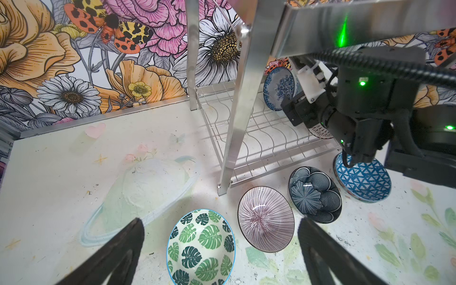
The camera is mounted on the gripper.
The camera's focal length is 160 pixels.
Is the dark flower bowl located at (316, 195) sitting left or right of the leaf-print bowl located at (201, 246) in the photo?
a. right
b. left
a. right
Quick check: is the end effector to the left of the striped bowl located at (266, 220)?
a. Yes
b. No
a. Yes
With the dark flower bowl located at (316, 195) as the reference, is the leaf-print bowl located at (201, 246) down or up on screen?
a. up
b. down
b. down
